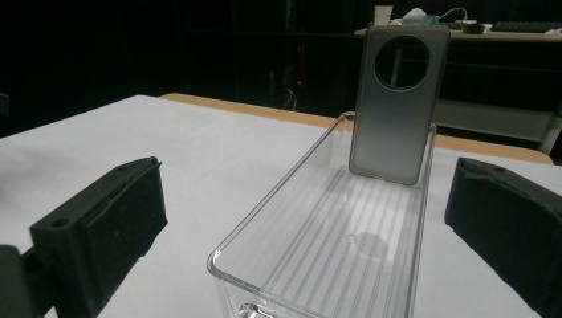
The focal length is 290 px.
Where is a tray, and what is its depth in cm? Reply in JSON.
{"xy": [317, 259], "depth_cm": 24.3}
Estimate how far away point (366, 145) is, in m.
0.334
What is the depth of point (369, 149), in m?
0.335
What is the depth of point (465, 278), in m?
0.224
